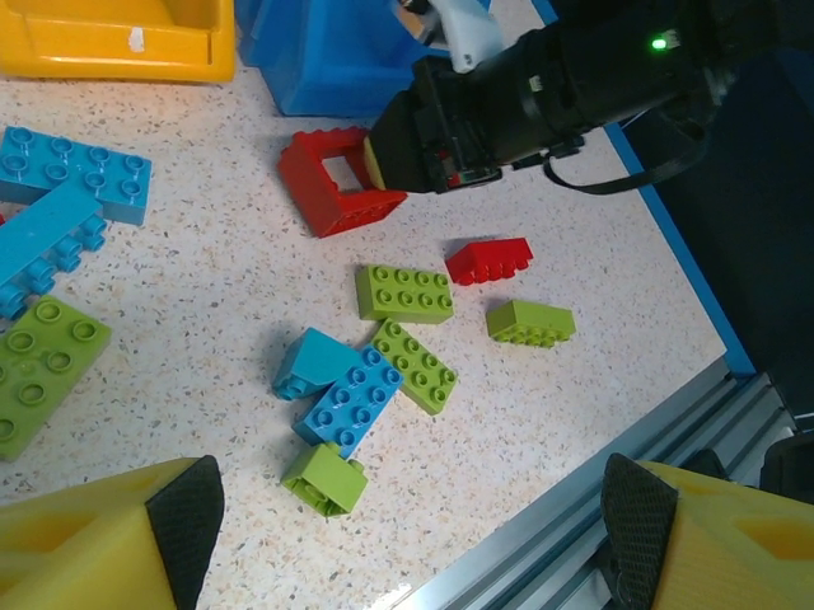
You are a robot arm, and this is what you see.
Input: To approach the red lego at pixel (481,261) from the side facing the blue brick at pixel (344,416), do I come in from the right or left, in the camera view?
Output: Left.
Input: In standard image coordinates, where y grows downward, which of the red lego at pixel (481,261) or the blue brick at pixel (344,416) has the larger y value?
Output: The blue brick.
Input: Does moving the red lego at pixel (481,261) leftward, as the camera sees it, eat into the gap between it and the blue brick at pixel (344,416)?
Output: Yes.
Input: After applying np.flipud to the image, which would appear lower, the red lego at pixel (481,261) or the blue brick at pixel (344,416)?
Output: The red lego.
